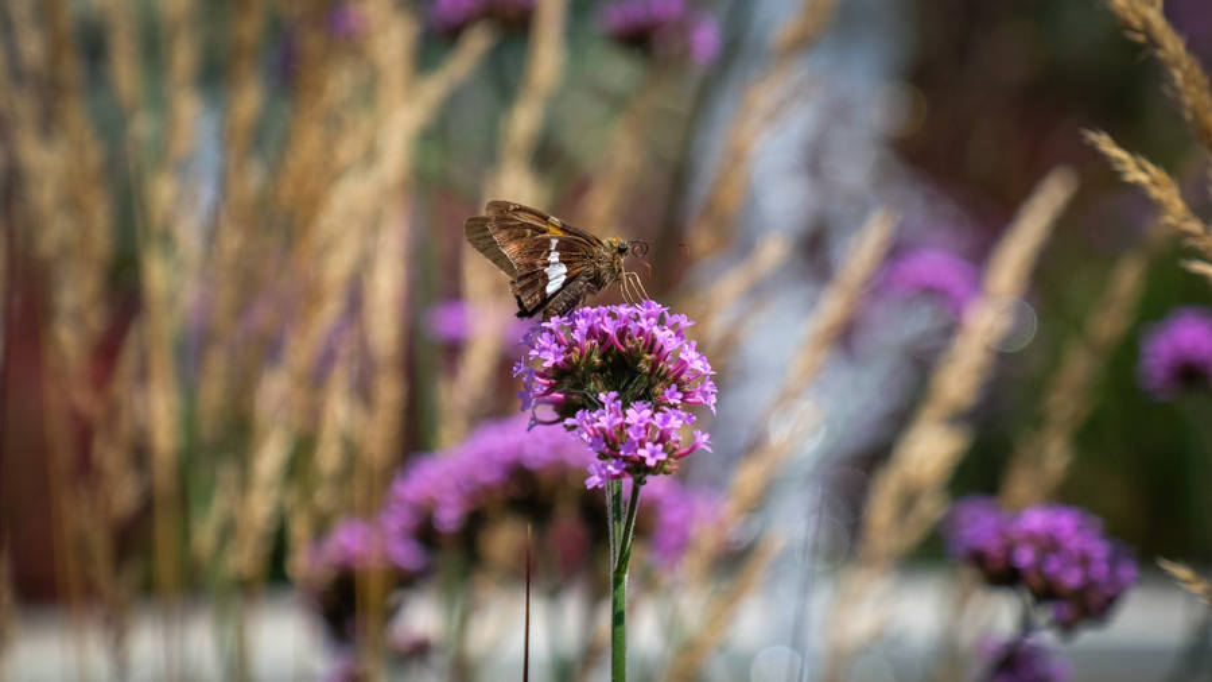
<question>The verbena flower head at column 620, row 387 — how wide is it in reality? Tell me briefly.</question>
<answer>Close to 32 millimeters.</answer>
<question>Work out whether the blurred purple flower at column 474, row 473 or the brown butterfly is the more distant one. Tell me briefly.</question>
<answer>It would be the blurred purple flower.</answer>
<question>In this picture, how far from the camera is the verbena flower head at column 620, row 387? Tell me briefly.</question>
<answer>293 millimeters from the camera.</answer>
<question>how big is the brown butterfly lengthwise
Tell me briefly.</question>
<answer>It measures roughly 34 millimeters.</answer>
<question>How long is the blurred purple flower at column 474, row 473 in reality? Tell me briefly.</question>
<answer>It's 46 millimeters long.</answer>
